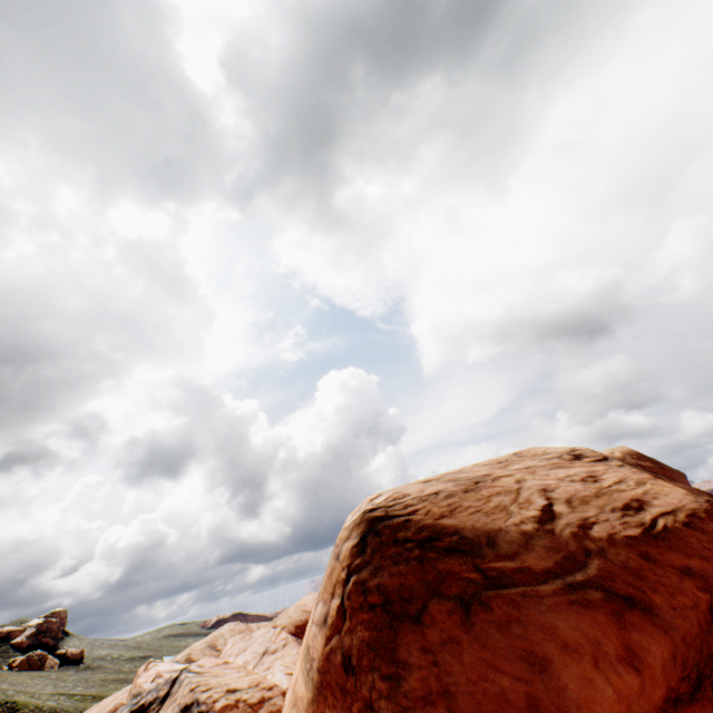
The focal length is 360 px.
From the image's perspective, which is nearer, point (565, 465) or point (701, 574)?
point (701, 574)

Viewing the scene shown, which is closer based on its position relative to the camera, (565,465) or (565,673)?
(565,673)

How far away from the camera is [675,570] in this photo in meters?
6.00

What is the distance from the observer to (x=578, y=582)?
6.08 m

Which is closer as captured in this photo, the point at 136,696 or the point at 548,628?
the point at 548,628

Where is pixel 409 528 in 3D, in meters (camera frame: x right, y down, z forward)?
(1.11, 3.62, 7.50)

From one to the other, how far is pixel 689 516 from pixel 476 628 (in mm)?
4836

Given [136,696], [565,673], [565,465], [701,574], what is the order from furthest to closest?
[136,696] → [565,465] → [701,574] → [565,673]

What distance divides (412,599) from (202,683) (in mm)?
13843

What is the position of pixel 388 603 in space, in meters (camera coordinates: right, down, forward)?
(0.59, 4.59, 6.62)

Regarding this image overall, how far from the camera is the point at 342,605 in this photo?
7.12 meters

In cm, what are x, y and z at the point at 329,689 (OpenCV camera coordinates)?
(-52, 633, 678)

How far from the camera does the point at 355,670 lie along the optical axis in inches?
256

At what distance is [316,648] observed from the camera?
7.38m

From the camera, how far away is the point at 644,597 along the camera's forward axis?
5742mm

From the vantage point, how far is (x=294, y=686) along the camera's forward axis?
8062 millimetres

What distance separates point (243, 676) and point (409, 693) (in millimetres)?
13505

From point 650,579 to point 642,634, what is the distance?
905 millimetres

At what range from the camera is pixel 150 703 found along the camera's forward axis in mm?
15062

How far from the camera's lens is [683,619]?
5.54m

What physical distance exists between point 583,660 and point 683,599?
80.8 inches

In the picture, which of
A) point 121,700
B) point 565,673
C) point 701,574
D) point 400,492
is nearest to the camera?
point 565,673

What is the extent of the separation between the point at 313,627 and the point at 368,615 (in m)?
1.93
